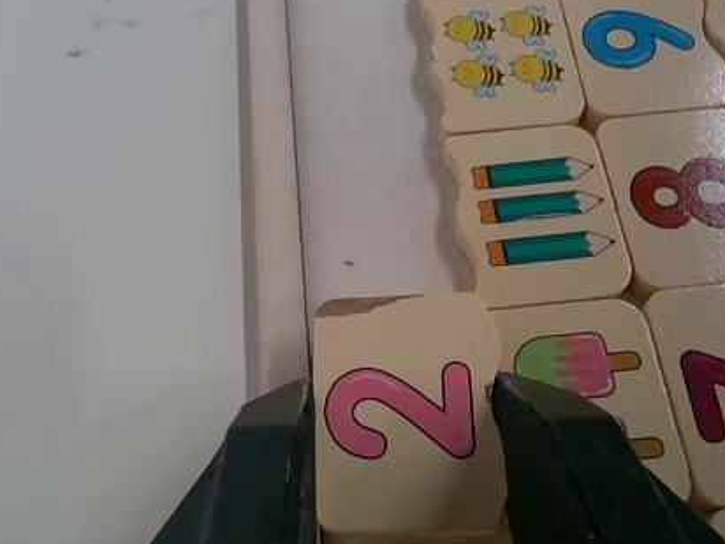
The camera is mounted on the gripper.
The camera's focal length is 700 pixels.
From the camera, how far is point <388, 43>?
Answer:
152 millimeters
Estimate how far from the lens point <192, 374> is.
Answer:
123 millimeters
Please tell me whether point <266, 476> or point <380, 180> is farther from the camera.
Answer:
Point <380, 180>
